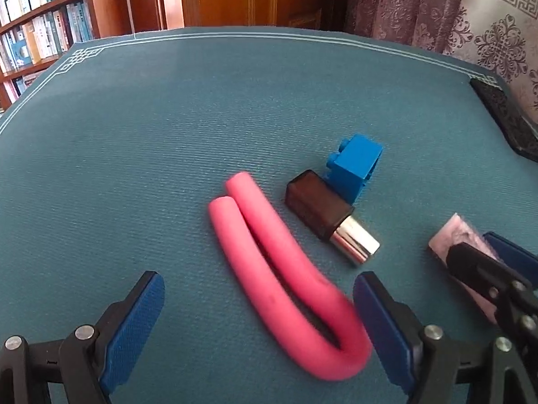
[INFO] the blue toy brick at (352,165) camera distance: 139 mm
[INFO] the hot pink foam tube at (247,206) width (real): 33 mm
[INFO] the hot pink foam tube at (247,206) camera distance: 140 mm
